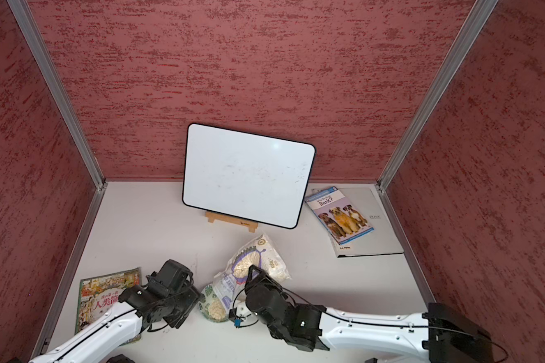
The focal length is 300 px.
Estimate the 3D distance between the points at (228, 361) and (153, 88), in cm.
85.0
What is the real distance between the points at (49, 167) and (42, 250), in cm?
25.8
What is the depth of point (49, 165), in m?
0.93
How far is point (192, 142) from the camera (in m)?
0.97
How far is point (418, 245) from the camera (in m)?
1.05
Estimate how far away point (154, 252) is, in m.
1.02
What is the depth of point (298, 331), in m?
0.58
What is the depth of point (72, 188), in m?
1.07
